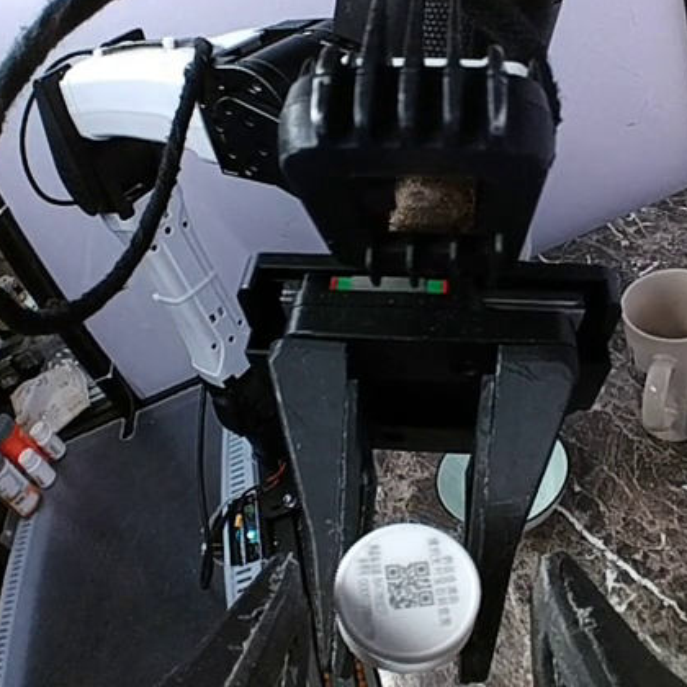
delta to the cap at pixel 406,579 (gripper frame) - 2 mm left, 5 mm up, 3 mm back
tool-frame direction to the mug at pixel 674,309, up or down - Down
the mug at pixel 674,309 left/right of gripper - Right
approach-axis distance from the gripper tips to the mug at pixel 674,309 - 345 mm
